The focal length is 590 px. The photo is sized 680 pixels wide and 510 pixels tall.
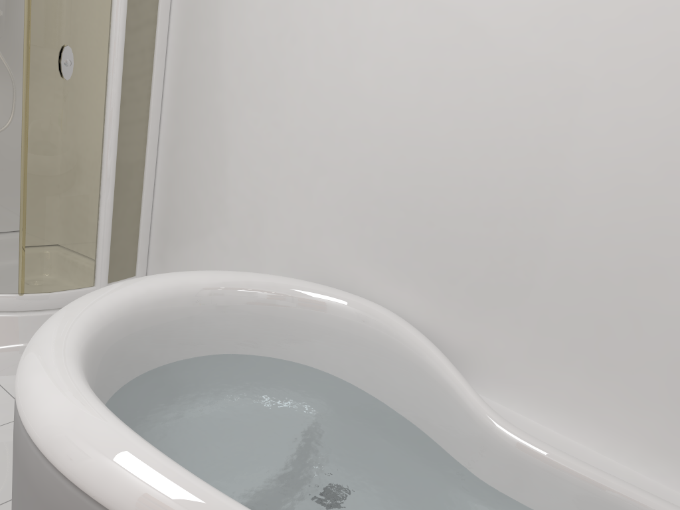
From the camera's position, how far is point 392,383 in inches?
62.5

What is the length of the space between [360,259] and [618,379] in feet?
2.55

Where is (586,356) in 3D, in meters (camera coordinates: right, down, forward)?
(0.60, 0.25, 1.44)

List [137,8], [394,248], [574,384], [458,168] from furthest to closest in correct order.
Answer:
[137,8]
[394,248]
[458,168]
[574,384]

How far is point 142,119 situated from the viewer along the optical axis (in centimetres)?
222

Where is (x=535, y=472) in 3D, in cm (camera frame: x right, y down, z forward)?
(42, 47, 128)

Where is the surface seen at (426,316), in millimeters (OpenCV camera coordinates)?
(249, 177, 1693)

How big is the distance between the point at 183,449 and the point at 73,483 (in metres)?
0.35

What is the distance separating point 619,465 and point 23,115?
6.57 feet

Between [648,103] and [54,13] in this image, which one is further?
[54,13]

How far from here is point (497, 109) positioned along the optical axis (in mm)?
1489

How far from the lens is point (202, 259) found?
2256 mm

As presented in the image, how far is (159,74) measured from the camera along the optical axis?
2.22m

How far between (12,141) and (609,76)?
2529 mm

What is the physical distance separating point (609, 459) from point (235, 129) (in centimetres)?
152

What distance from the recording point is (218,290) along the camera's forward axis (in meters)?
1.64

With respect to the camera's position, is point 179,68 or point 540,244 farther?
point 179,68

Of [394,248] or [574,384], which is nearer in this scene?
[574,384]

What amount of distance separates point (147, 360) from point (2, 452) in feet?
2.15

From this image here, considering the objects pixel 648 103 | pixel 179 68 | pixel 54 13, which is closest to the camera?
pixel 648 103

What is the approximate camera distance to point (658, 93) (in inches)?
50.1

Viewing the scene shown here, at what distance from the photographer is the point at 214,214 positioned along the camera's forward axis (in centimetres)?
218

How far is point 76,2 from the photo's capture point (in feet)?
6.18
